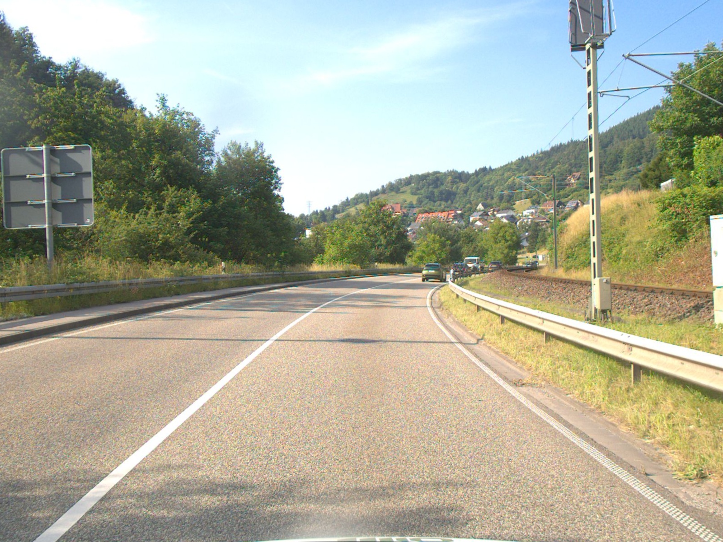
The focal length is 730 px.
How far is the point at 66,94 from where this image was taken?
30.5m

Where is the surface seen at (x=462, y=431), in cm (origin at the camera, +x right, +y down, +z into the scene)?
(96, 144, 691)

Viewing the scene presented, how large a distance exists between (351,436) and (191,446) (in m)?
1.44

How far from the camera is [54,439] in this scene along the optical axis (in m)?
6.20

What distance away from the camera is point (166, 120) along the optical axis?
4385 centimetres

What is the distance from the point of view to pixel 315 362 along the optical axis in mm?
11504

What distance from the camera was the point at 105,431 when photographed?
6644mm

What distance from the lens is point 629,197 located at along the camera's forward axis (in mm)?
59216

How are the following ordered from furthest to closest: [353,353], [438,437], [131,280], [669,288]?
[131,280] > [669,288] > [353,353] > [438,437]

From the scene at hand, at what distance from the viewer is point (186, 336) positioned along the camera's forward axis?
14717 mm

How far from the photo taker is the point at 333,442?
20.9 feet

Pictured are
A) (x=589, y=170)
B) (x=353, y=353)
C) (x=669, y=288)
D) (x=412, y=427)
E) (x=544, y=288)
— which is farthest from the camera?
(x=544, y=288)

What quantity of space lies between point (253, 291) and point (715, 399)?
28.4m

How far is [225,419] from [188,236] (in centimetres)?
3569

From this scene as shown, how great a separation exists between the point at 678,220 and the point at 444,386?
3028cm

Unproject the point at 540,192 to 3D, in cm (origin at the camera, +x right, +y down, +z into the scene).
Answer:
(1427, -600, 5826)

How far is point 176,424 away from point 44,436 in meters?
1.18

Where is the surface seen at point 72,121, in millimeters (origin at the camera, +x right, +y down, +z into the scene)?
(-12518, -6189, 31481)

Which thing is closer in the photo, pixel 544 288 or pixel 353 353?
pixel 353 353

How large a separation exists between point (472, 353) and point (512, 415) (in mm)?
5389

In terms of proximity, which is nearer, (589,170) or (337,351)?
(337,351)

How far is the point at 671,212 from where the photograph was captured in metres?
37.2
